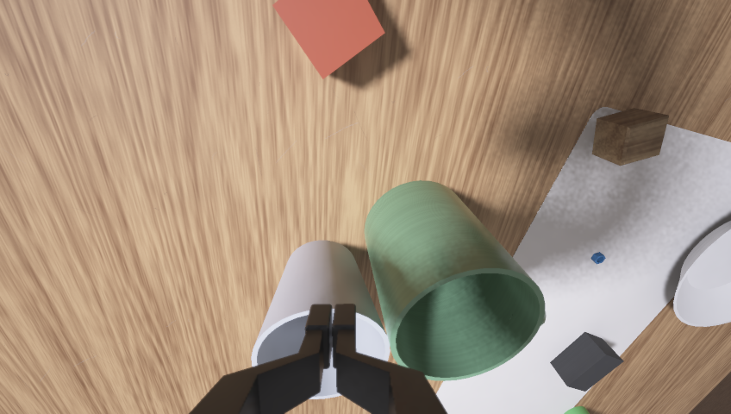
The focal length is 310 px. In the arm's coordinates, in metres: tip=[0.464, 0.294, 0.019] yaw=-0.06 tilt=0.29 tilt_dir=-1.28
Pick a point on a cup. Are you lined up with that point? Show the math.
Cup: pixel (319, 284)
Spot straight below the gripper: (327, 195)
Gap right in the picture ≈ -0.007 m
Gap up in the picture ≈ -0.030 m
Picture right, in the arm's axes = (cos(yaw), sin(yaw)) = (cos(-0.06), sin(-0.06)) = (0.998, -0.060)
Picture up, in the arm's axes = (-sin(yaw), cos(yaw)) = (0.060, 0.998)
Move = gap right × picture right + gap up × picture up = -0.007 × (0.998, -0.060) + (-0.030) × (0.060, 0.998) = (-0.009, -0.030) m
Goal = tip + move = (0.464, 0.294) + (-0.009, -0.030) = (0.455, 0.264) m
Length of the move = √((-0.009)² + (-0.030)²) = 0.031 m
Lined up (within 0.02 m)? 0.031 ≥ 0.02, so no
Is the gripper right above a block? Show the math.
Block: pixel (330, 29)
Spot straight below the gripper: (327, 195)
Gap right in the picture ≈ 0.006 m
Gap up in the picture ≈ 0.106 m
Picture right, in the arm's axes = (cos(yaw), sin(yaw)) = (cos(-0.06), sin(-0.06)) = (0.998, -0.060)
Picture up, in the arm's axes = (-sin(yaw), cos(yaw)) = (0.060, 0.998)
Move = gap right × picture right + gap up × picture up = 0.006 × (0.998, -0.060) + 0.106 × (0.060, 0.998) = (0.012, 0.105) m
Goal = tip + move = (0.464, 0.294) + (0.012, 0.105) = (0.476, 0.399) m
Length of the move = √(0.012² + 0.105²) = 0.106 m
Lined up (within 0.02 m)? 0.106 ≥ 0.02, so no
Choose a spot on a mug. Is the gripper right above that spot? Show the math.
Mug: pixel (459, 311)
Spot straight below the gripper: (327, 195)
Gap right in the picture ≈ 0.089 m
Gap up in the picture ≈ -0.068 m
Picture right, in the arm's axes = (cos(yaw), sin(yaw)) = (cos(-0.06), sin(-0.06)) = (0.998, -0.060)
Picture up, in the arm's axes = (-sin(yaw), cos(yaw)) = (0.060, 0.998)
Move = gap right × picture right + gap up × picture up = 0.089 × (0.998, -0.060) + (-0.068) × (0.060, 0.998) = (0.085, -0.073) m
Goal = tip + move = (0.464, 0.294) + (0.085, -0.073) = (0.549, 0.221) m
Length of the move = √(0.085² + (-0.073)²) = 0.112 m
Lined up (within 0.02 m)? 0.112 ≥ 0.02, so no
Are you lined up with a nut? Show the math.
Nut: pixel (598, 258)
Spot straight below the gripper: (327, 195)
Gap right in the picture ≈ 0.256 m
Gap up in the picture ≈ -0.080 m
Picture right, in the arm's axes = (cos(yaw), sin(yaw)) = (cos(-0.06), sin(-0.06)) = (0.998, -0.060)
Picture up, in the arm's axes = (-sin(yaw), cos(yaw)) = (0.060, 0.998)
Move = gap right × picture right + gap up × picture up = 0.256 × (0.998, -0.060) + (-0.080) × (0.060, 0.998) = (0.251, -0.095) m
Goal = tip + move = (0.464, 0.294) + (0.251, -0.095) = (0.715, 0.199) m
Length of the move = √(0.251² + (-0.095)²) = 0.268 m
Lined up (within 0.02 m)? 0.268 ≥ 0.02, so no
